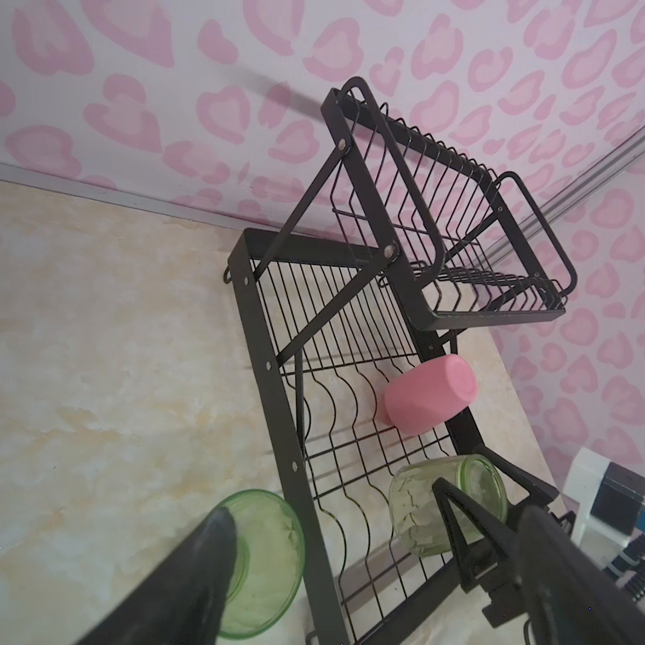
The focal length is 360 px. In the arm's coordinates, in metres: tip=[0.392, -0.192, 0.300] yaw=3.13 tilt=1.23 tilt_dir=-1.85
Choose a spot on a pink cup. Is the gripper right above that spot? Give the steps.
Pink cup: at (429, 394)
Where the gripper would land: (137, 598)
Gap right in the image: about 0.231 m
Gap up in the image: about 0.190 m
Image right, in the arm's axes = (cos(yaw), sin(yaw)) = (cos(3.13), sin(3.13)) = (-1.000, 0.012)
Image up, in the arm's axes = (-sin(yaw), cos(yaw)) = (-0.012, -1.000)
Move = gap right * image right + gap up * image up = 0.231 * (-1.000, 0.012) + 0.190 * (-0.012, -1.000) = (-0.233, -0.187) m
Target = tip + move = (0.392, -0.192) + (-0.233, -0.187) = (0.159, -0.379) m
Distance to move = sqrt((-0.233)^2 + (-0.187)^2) = 0.299 m
Lined up (within 0.02 m)? 0.299 >= 0.02, so no
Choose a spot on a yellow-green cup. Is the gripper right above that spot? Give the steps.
Yellow-green cup: at (417, 501)
Where the gripper would land: (137, 598)
Gap right in the image: about 0.199 m
Gap up in the image: about 0.071 m
Image right, in the arm's axes = (cos(yaw), sin(yaw)) = (cos(3.13), sin(3.13)) = (-1.000, 0.012)
Image up, in the arm's axes = (-sin(yaw), cos(yaw)) = (-0.012, -1.000)
Move = gap right * image right + gap up * image up = 0.199 * (-1.000, 0.012) + 0.071 * (-0.012, -1.000) = (-0.200, -0.069) m
Target = tip + move = (0.392, -0.192) + (-0.200, -0.069) = (0.192, -0.261) m
Distance to move = sqrt((-0.200)^2 + (-0.069)^2) = 0.212 m
Lined up (within 0.02 m)? 0.212 >= 0.02, so no
